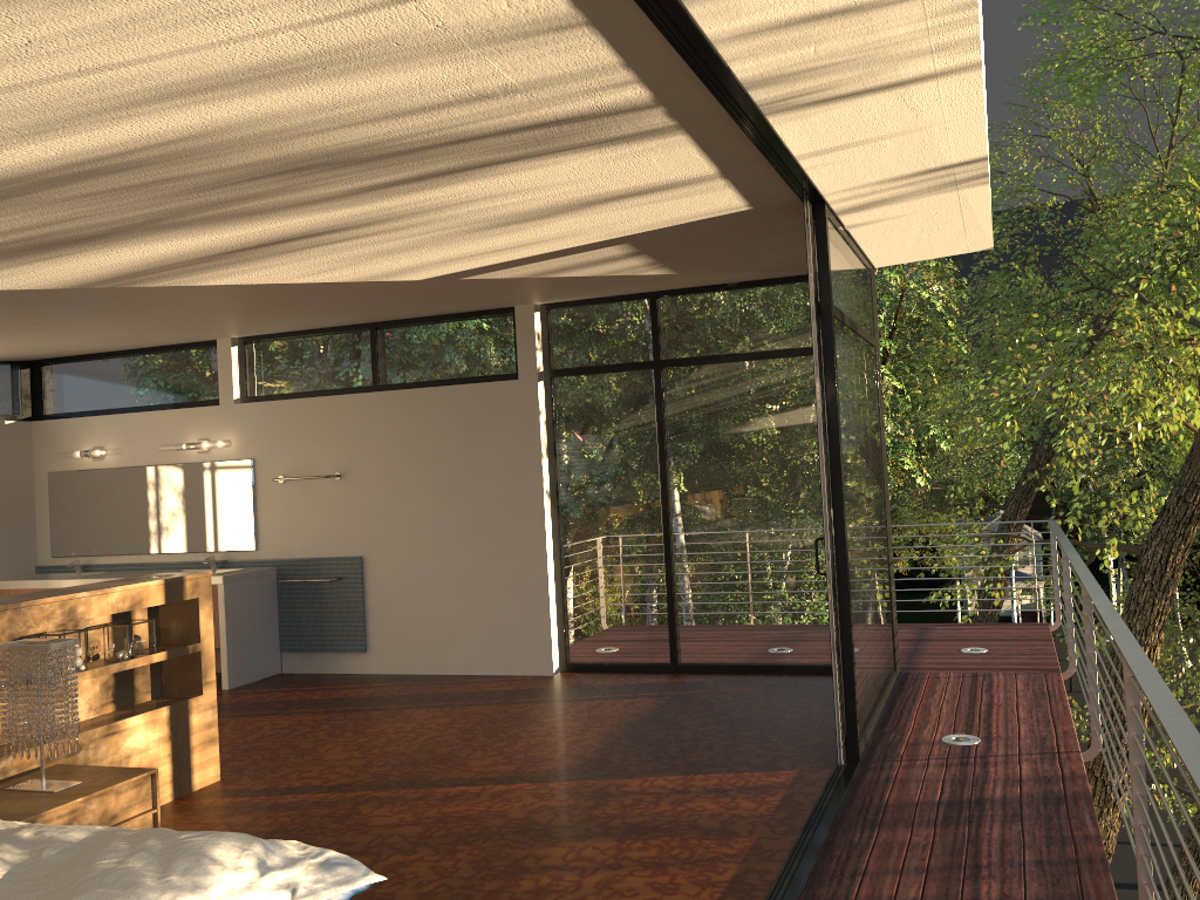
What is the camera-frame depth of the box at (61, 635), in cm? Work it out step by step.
Opposite edges: (43, 633), (86, 669)
Actual size across the view ~ 22.8 cm
Size in pixels = sqrt((86 - 43)**2 + (669 - 633)**2) = 56 px
Focal length ~ 1040 px
Distance = focal length * actual size / size in pixels = 1040 * 22.8 / 56 = 423.4 cm
